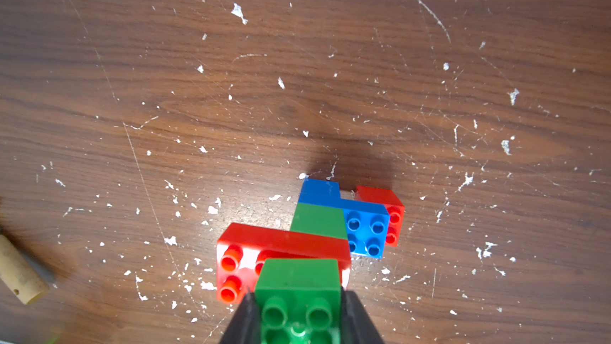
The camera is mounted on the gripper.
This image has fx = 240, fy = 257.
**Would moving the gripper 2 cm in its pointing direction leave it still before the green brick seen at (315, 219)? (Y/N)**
Y.

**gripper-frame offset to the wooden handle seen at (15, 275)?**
Left by 30.4 cm; down by 12.2 cm; forward by 12.0 cm.

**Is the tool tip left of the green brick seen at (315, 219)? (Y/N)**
Y.

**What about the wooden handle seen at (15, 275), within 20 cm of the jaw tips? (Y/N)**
N.

